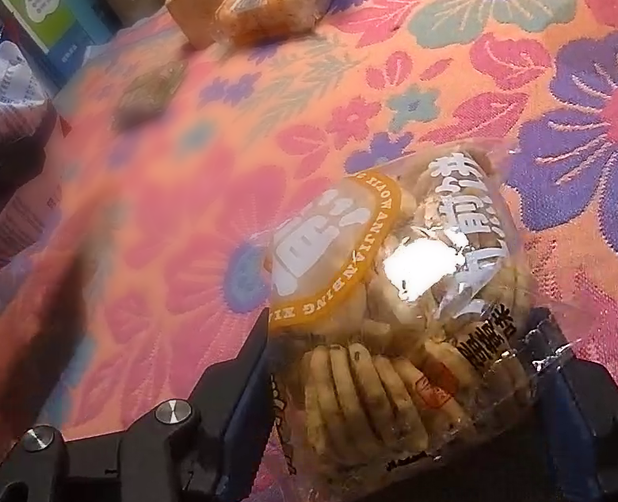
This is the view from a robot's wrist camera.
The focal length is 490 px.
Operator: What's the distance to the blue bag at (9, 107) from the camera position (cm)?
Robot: From where the picture was taken, the blue bag at (9, 107) is about 16.7cm away.
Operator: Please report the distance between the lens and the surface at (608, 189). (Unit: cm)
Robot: The depth of the surface at (608, 189) is 13.1cm.
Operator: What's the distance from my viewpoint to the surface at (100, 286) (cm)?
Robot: The camera sees the surface at (100, 286) at a depth of 24.8cm.
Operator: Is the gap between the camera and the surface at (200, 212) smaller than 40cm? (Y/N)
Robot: Y.
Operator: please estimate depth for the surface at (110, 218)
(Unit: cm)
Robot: In camera coordinates, the surface at (110, 218) has a depth of 28.3cm.
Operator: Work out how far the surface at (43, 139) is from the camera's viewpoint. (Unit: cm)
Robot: The distance from the camera to the surface at (43, 139) is 18.8cm.
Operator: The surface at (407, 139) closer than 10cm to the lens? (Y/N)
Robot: N.
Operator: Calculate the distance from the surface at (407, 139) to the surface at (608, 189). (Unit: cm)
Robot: The surface at (407, 139) and the surface at (608, 189) are 8.5cm apart.
